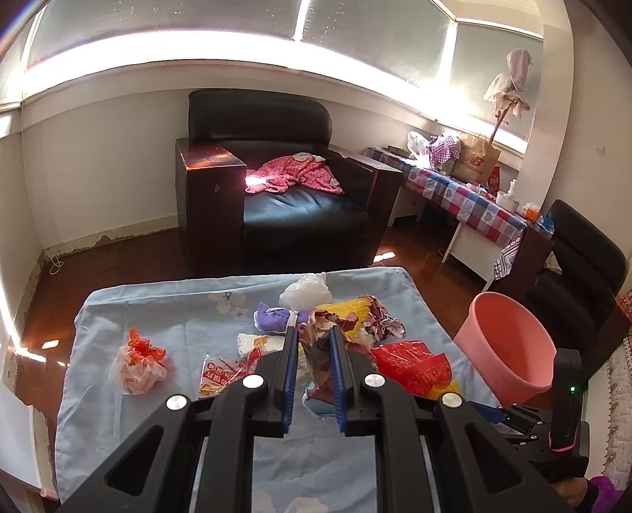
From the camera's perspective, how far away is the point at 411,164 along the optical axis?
1.574 metres

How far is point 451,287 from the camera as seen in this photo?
1.305 m

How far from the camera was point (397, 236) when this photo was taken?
172.2cm

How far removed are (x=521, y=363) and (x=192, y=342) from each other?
57.8cm

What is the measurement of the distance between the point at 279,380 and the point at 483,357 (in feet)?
1.069

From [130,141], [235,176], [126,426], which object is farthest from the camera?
[130,141]

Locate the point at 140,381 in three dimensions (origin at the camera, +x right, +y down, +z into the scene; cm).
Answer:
(-16.2, 11.2, 16.7)

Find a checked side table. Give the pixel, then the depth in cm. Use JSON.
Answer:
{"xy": [467, 199], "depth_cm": 126.2}

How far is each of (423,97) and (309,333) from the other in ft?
7.601

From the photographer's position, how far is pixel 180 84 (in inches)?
33.39

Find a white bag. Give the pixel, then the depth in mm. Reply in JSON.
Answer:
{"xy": [306, 292], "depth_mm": 296}

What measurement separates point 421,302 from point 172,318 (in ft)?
1.180

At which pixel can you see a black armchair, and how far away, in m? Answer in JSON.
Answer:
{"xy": [276, 190], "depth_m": 0.987}

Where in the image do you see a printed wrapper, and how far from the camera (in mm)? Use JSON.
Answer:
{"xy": [223, 372], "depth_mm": 204}

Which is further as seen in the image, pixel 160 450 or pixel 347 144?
pixel 347 144

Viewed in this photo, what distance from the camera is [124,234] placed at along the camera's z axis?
1113 millimetres

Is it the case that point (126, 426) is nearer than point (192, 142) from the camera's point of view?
Yes

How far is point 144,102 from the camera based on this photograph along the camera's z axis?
804mm

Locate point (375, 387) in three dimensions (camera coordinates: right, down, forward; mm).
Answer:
(19, 41, 69)

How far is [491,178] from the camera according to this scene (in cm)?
156.3

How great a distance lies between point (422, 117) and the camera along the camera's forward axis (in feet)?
6.063
